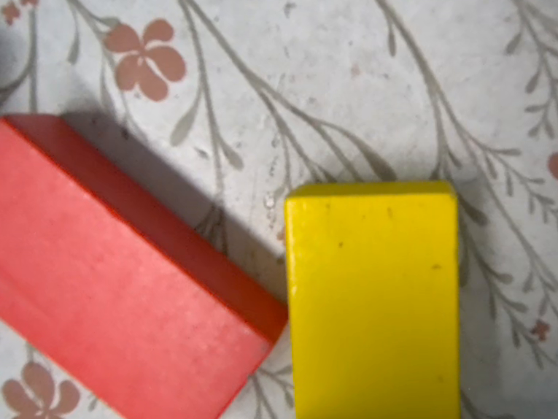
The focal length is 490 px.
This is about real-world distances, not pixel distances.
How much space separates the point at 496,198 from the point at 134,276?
0.224 feet

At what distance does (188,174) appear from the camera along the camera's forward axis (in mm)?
105

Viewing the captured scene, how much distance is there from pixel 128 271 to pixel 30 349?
40mm

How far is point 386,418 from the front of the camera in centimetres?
8.8

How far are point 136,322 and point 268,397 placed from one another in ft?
0.106

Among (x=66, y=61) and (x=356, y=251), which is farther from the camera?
(x=66, y=61)

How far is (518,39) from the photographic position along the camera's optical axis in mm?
84

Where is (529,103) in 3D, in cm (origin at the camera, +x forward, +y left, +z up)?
(8.6, -4.8, 1.9)

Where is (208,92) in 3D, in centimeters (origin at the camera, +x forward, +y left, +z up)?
(10.1, 1.3, 2.2)

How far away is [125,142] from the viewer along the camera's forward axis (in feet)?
0.350

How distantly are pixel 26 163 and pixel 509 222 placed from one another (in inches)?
3.47

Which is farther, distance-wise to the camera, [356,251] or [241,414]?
[241,414]

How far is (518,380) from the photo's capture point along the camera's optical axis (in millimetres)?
96

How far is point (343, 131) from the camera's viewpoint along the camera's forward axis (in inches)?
3.76

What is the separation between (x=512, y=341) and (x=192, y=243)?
0.067 metres

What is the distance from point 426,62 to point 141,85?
0.056 metres

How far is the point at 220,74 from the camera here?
0.099 meters

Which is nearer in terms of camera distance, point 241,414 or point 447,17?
point 447,17

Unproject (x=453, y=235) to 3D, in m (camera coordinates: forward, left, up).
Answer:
(0.079, -0.030, -0.004)

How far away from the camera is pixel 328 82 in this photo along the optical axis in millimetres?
95

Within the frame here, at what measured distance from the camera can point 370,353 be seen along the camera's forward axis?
0.086 m
